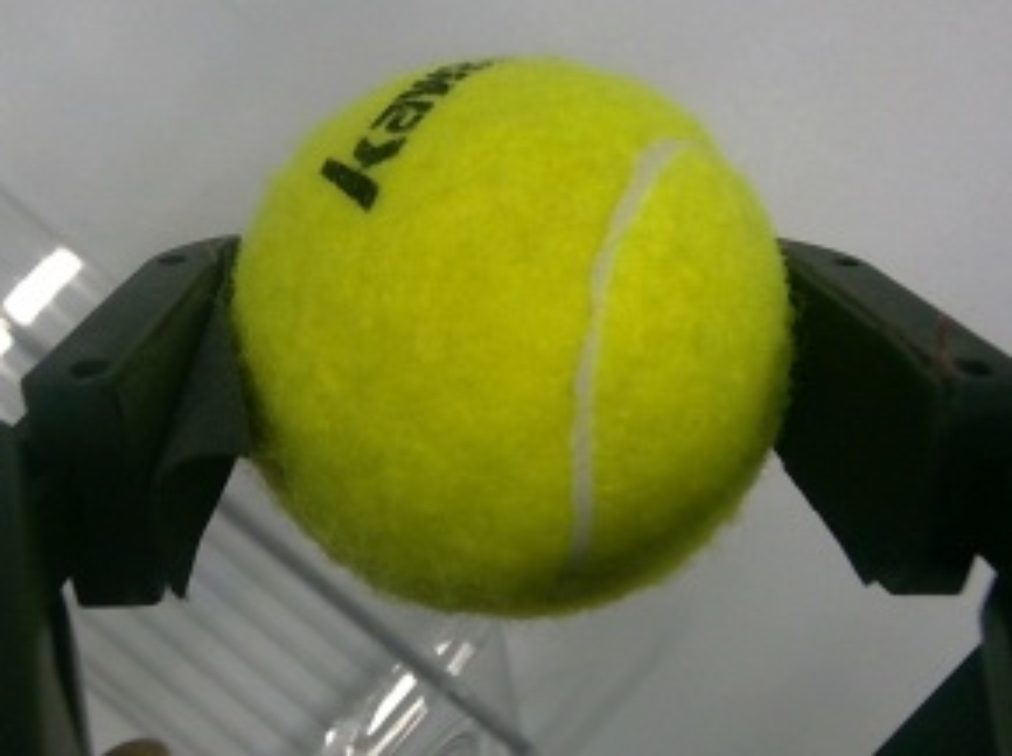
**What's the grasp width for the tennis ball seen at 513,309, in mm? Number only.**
59

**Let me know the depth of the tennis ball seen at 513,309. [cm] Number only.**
6.5

